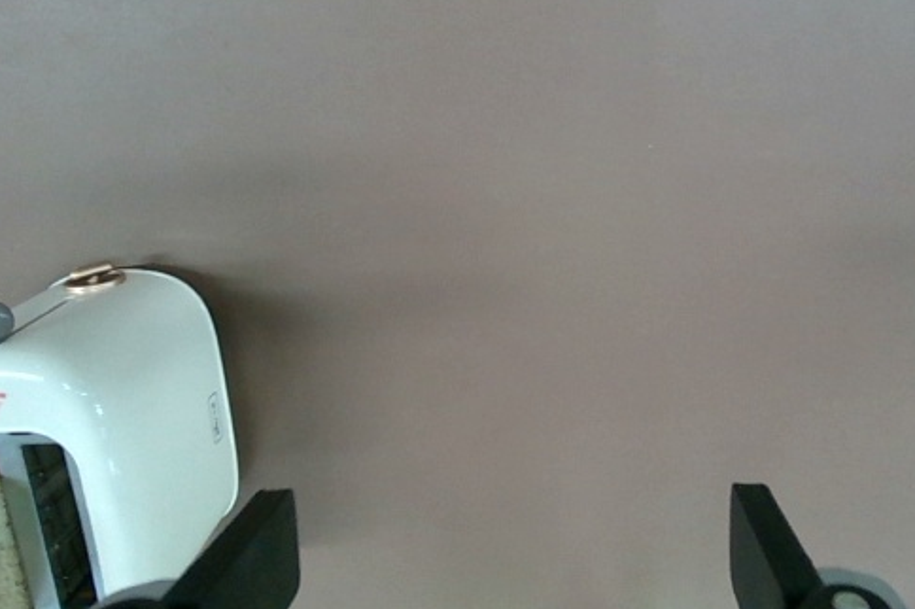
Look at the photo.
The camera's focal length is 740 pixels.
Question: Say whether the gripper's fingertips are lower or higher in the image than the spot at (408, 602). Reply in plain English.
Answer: In the image, the gripper's fingertips appear higher than the spot at (408, 602).

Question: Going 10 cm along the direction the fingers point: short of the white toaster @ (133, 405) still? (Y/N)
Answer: Y.

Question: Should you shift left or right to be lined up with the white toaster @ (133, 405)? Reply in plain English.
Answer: In this image, the white toaster @ (133, 405) sits on the gripper's left.

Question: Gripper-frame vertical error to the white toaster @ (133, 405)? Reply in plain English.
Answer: For the arm to point straight at the white toaster @ (133, 405), its up/down shift in the end effector's frame is 8.1 cm down.

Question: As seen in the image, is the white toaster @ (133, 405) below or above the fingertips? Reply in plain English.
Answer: In the image, the white toaster @ (133, 405) is above the fingertips.

